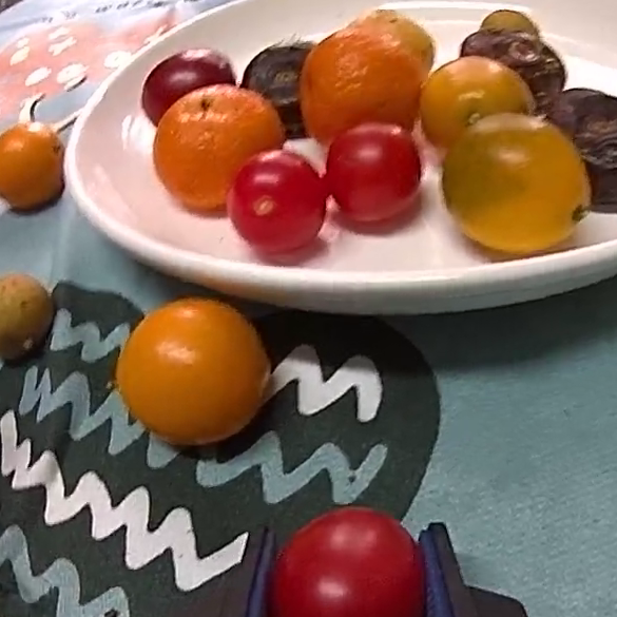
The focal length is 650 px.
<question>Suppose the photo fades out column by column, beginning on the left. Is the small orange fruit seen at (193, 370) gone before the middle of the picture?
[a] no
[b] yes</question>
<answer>[b] yes</answer>
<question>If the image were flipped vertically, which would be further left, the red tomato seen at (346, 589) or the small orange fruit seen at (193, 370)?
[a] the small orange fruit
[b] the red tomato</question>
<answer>[a] the small orange fruit</answer>
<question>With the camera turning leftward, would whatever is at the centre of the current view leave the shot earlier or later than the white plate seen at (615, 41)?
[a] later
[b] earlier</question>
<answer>[a] later</answer>
